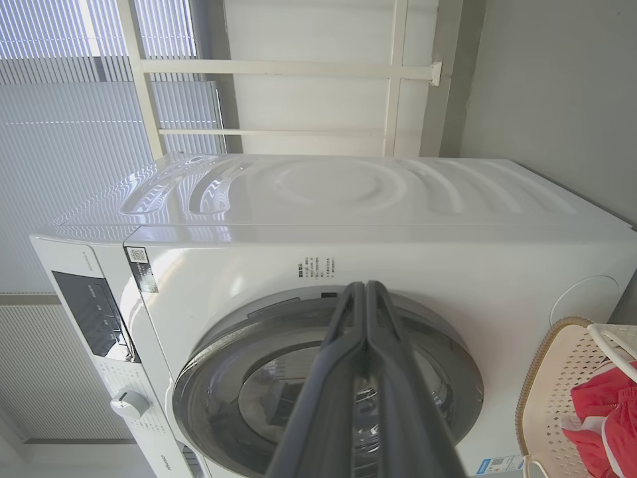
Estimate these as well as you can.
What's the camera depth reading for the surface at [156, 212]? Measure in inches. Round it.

Close to 17 inches.

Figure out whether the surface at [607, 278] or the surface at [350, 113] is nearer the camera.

The surface at [607, 278] is closest.

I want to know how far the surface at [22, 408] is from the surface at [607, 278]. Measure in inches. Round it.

Roughly 106 inches in a straight line.

